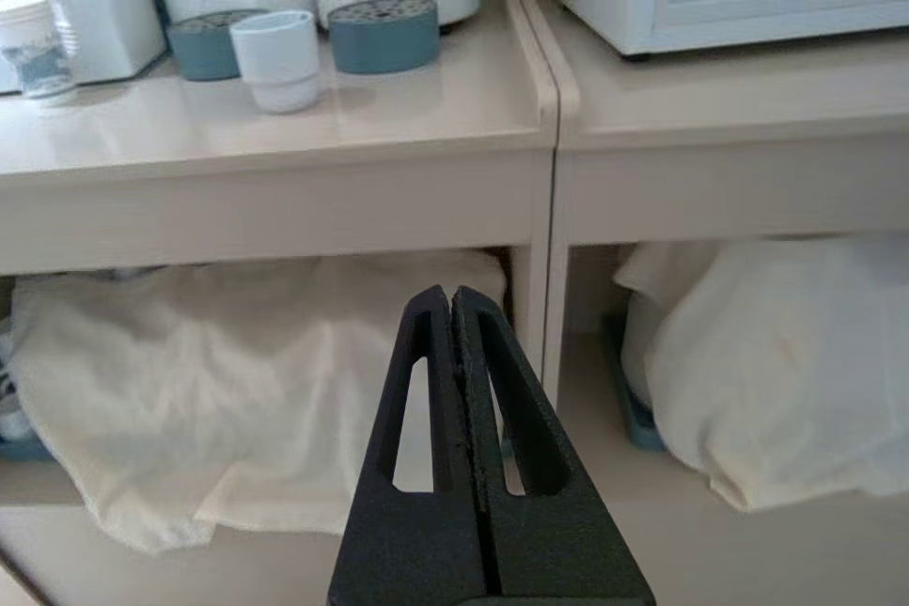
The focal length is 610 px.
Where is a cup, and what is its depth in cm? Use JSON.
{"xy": [274, 39], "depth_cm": 52.2}
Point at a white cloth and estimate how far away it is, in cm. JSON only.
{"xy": [817, 358], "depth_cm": 70.1}
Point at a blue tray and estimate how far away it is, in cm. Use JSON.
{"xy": [637, 415], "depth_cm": 84.0}
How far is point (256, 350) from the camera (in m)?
0.783
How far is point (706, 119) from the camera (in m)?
0.464
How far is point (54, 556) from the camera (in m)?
0.950
